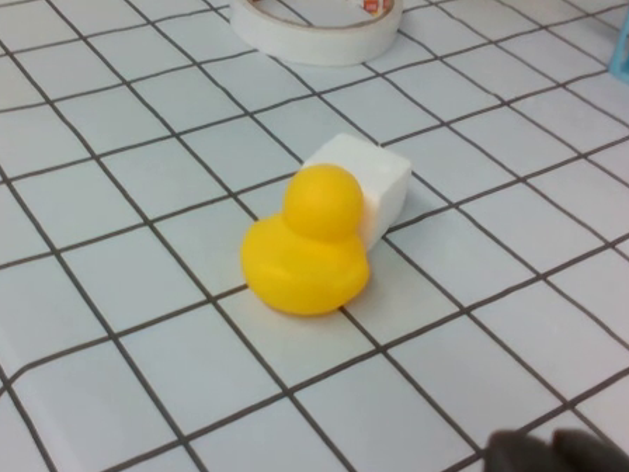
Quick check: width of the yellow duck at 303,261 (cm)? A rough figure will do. 4 centimetres.
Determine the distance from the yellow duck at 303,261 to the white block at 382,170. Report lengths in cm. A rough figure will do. 5 centimetres.
